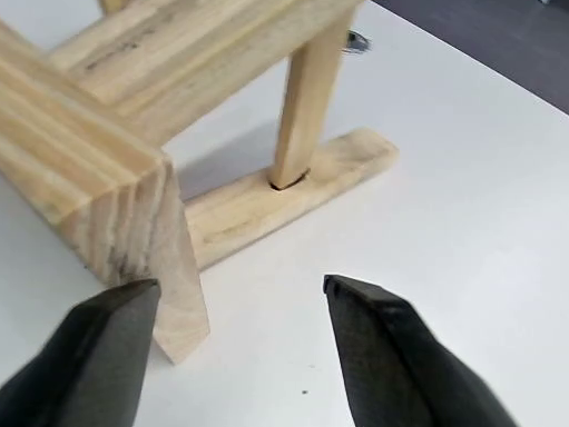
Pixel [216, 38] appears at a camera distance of 12.2 cm.
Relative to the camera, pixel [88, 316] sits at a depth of 6.6 cm.
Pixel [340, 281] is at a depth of 9.2 cm.
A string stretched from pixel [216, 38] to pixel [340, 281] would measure 9.3 cm.
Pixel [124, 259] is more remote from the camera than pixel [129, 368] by 2.2 cm.
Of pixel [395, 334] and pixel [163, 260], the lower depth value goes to pixel [395, 334].
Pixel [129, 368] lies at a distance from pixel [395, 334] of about 5.9 cm.
